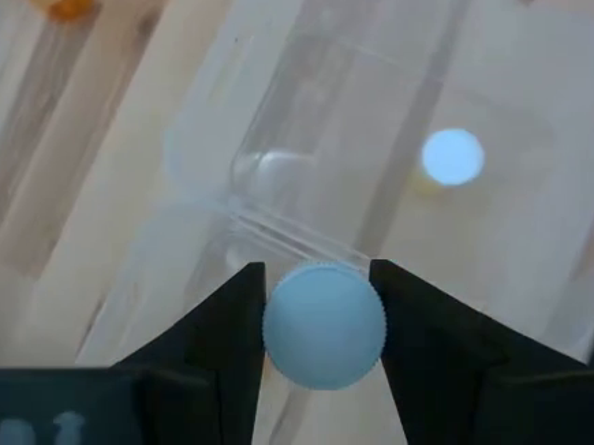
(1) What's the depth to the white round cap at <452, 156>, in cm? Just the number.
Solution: 20
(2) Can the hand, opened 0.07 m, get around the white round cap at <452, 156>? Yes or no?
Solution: yes
